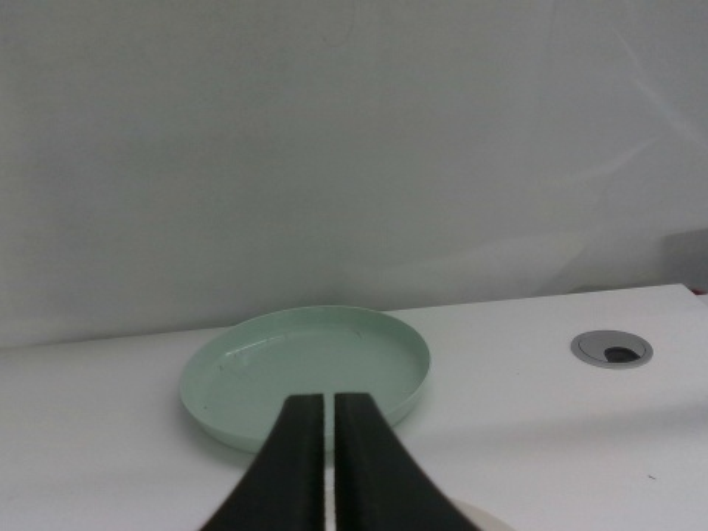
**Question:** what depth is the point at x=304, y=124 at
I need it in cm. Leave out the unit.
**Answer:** 55.6

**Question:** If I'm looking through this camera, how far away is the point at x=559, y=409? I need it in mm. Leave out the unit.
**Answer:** 454

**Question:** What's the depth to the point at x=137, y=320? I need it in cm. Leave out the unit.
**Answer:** 60.3

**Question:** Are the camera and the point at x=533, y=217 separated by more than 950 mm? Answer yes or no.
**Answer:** No.

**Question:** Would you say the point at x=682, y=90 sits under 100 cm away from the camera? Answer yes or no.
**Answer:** Yes.

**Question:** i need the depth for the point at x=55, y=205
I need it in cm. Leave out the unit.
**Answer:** 55.1

